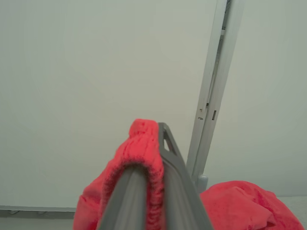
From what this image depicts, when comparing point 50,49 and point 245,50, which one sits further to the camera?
point 245,50

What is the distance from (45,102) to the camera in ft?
1.805

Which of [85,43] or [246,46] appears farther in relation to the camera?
[246,46]

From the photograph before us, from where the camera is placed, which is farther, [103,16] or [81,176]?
[81,176]

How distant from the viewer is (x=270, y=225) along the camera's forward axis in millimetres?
266

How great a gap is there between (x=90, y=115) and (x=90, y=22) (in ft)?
0.912

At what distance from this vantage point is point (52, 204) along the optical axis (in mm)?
662

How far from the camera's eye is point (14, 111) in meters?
0.545

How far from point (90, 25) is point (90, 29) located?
1.2 centimetres

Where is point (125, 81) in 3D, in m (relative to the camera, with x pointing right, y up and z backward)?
(-0.087, 0.104, -0.566)

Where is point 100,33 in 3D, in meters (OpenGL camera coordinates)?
(-0.151, 0.235, -0.510)

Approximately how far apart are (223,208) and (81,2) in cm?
57.9

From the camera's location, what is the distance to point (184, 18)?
0.532 m

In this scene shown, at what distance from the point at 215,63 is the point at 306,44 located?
0.323m

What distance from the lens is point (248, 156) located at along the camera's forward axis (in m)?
0.707

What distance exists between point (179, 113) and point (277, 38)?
1.319ft

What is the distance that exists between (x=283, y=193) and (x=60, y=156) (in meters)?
0.917

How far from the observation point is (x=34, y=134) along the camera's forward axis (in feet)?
1.884

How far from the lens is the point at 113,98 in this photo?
1.890 feet

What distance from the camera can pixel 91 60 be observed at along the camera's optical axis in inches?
20.93

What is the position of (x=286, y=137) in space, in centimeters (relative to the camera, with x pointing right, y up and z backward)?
(51.5, -8.9, -70.4)
